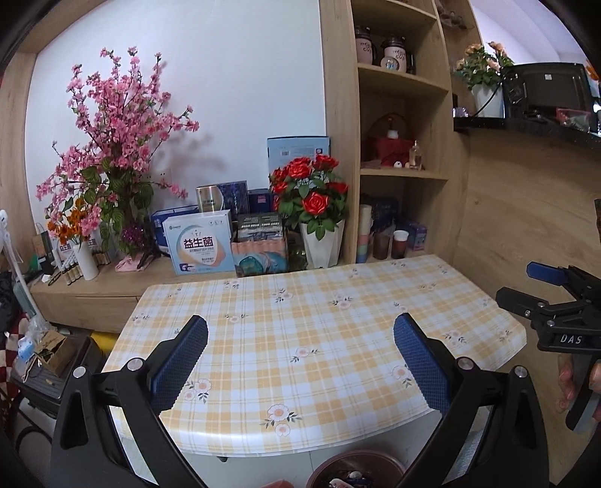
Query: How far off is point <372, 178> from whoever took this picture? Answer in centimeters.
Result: Around 106.9 centimeters.
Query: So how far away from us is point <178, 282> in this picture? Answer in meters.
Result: 0.833 meters from the camera.
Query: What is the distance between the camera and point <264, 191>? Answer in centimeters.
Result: Point <264, 191> sits about 98.7 centimeters away.
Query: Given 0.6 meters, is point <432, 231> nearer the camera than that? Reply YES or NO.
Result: NO
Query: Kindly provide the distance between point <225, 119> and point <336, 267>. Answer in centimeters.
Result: About 81.4 centimeters, straight-line.
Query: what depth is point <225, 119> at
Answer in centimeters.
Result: The depth is 90.0 centimeters.
